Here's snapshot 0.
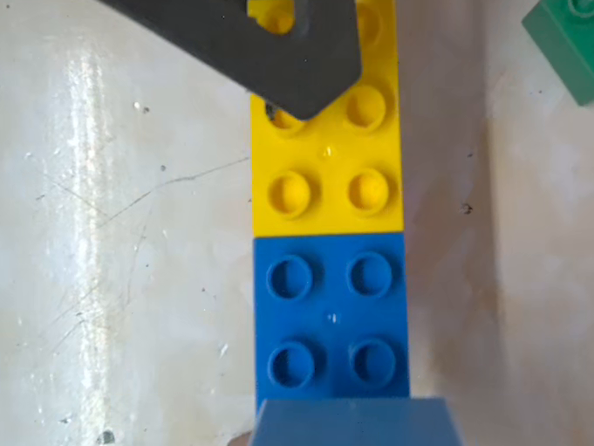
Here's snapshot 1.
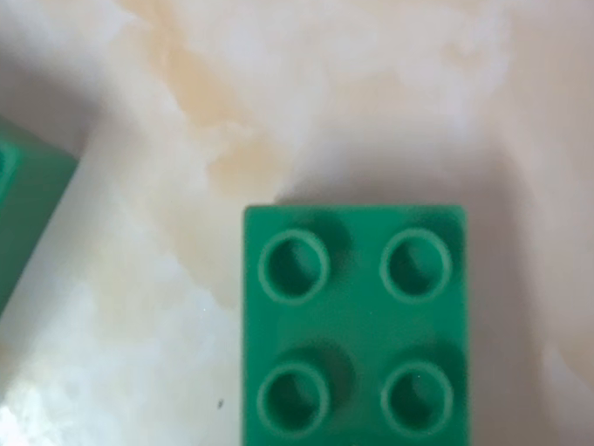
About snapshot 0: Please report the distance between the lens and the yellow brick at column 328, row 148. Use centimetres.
Approximately 12.2 cm
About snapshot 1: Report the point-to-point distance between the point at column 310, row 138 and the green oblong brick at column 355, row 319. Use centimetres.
Approximately 3.5 cm
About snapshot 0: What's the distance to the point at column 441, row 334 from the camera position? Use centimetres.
Approximately 17.7 cm
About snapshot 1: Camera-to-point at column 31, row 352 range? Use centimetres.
Approximately 10.9 cm
